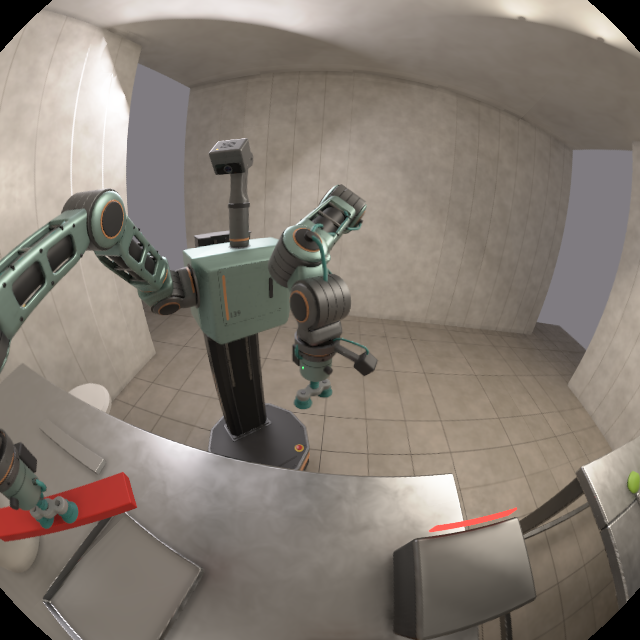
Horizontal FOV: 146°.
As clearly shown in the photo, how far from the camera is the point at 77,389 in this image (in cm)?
100.8

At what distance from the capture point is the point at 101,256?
1.092 ft

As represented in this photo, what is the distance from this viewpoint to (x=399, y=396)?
6.325 feet

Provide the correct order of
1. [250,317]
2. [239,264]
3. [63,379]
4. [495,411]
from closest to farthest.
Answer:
[239,264] < [250,317] < [63,379] < [495,411]

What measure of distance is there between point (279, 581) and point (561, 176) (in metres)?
4.447

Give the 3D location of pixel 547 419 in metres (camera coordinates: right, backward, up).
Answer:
(2.144, -1.543, -0.938)

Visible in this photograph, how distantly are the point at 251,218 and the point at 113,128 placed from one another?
1.849m

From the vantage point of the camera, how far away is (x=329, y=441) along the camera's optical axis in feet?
5.010

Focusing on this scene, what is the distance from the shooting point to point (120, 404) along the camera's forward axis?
1.517m

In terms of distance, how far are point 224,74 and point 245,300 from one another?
118.47 inches

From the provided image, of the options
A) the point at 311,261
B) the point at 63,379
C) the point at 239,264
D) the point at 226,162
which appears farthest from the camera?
the point at 63,379

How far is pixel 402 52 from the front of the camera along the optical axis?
1.225m

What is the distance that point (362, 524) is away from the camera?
0.408 m

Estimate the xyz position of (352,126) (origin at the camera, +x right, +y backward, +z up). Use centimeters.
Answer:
(34.6, -210.9, 206.0)

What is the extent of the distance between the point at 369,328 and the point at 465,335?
4.301ft

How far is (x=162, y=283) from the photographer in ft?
1.644

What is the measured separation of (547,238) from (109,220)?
4124mm

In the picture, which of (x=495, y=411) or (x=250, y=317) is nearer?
(x=250, y=317)

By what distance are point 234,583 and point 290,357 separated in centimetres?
206.7

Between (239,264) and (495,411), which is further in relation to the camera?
(495,411)

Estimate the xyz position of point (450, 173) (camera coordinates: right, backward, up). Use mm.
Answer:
(1460, -2217, 1639)

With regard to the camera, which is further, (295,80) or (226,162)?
(295,80)

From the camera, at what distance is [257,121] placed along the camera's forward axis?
2.134 metres
